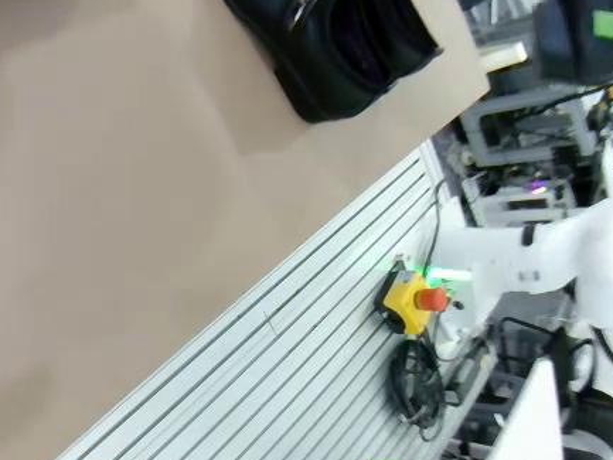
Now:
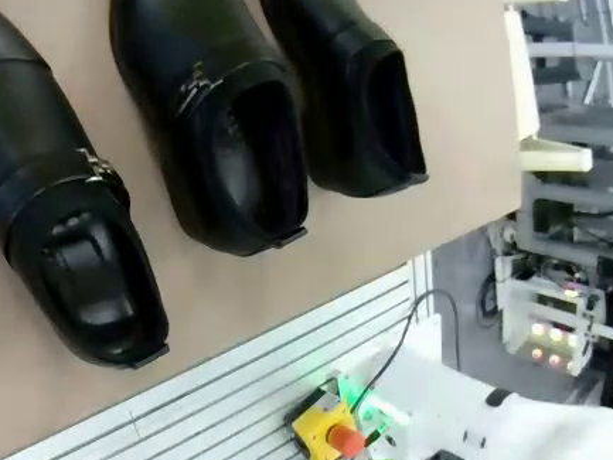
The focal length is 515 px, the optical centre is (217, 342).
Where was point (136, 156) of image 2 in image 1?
[241, 91]
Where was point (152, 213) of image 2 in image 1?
[259, 136]
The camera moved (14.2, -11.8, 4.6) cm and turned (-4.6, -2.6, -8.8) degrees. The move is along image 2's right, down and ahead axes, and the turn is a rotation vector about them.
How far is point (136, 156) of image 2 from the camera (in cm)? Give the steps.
Same point in image 1: (241, 91)
Lens distortion: too large to triangulate
Estimated depth ≈ 37.5 cm
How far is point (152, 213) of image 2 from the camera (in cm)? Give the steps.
Same point in image 1: (259, 136)
Lens distortion: too large to triangulate
Estimated depth ≈ 39.2 cm
